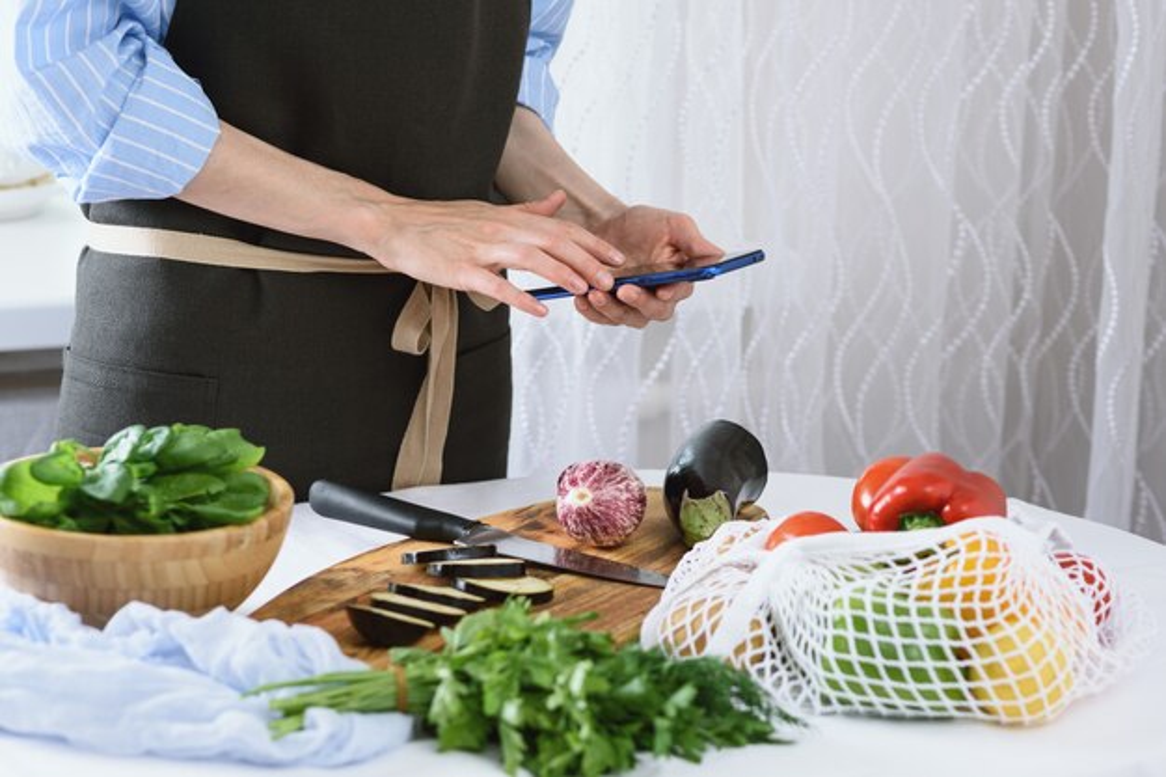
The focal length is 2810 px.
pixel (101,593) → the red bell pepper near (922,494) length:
0.51 metres
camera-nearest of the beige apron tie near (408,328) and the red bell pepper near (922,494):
The red bell pepper
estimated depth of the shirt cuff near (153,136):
1.93 metres
